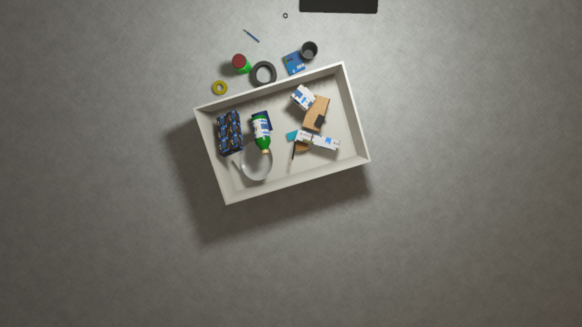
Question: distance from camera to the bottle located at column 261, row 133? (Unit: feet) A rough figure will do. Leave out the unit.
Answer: 4

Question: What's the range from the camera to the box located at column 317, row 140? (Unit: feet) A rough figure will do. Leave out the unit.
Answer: 4

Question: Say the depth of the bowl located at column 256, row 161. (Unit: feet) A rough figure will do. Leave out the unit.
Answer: 5

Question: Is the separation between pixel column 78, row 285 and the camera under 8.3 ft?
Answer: Yes

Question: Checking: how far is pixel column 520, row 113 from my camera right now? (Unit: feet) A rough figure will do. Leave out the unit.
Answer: 5

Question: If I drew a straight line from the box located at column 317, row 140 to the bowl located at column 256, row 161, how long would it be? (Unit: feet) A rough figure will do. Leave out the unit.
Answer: 1

